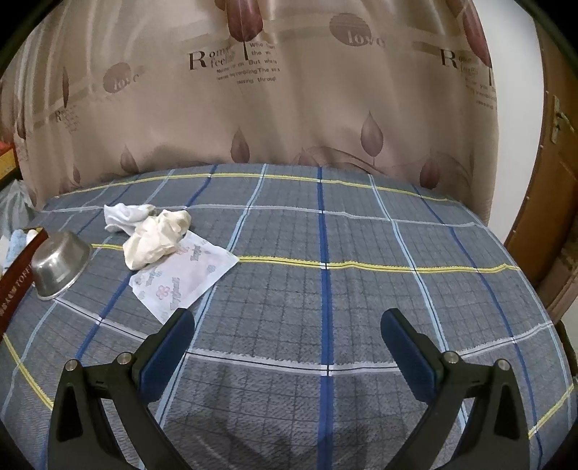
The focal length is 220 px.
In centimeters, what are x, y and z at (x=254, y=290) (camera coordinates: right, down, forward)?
(-3.0, 3.9, 19.3)

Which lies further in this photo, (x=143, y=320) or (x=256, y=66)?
(x=256, y=66)

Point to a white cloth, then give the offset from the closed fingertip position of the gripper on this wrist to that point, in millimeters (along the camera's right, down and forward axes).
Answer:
(125, 216), offset (-221, -77, 112)

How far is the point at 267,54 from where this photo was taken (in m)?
0.26

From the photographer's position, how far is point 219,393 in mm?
116

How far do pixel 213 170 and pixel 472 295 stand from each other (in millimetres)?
467

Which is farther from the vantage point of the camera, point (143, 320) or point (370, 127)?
point (370, 127)

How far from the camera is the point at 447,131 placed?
1.103 feet

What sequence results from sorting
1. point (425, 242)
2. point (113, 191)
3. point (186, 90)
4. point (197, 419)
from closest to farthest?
point (197, 419) → point (425, 242) → point (186, 90) → point (113, 191)

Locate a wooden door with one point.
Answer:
(556, 174)

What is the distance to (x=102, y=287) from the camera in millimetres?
181

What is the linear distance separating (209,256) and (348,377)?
0.16 metres

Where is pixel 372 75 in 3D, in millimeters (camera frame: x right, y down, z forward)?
(156, -313, 299)

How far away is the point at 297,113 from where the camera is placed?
35.9 cm

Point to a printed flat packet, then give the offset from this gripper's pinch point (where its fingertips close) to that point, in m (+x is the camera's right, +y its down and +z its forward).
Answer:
[184,278], offset (-0.095, -0.007, 0.057)

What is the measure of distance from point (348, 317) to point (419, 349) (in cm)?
10.5

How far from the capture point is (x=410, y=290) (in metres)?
0.19

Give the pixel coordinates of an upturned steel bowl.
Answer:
[60, 264]

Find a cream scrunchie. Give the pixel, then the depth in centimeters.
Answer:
(155, 239), 20.0 centimeters

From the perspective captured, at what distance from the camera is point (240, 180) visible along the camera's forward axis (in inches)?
15.03

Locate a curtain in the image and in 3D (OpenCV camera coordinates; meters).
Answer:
(289, 90), at (0.003, -0.276, 0.327)

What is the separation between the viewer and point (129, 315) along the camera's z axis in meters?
0.16

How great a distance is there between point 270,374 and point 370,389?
0.07m
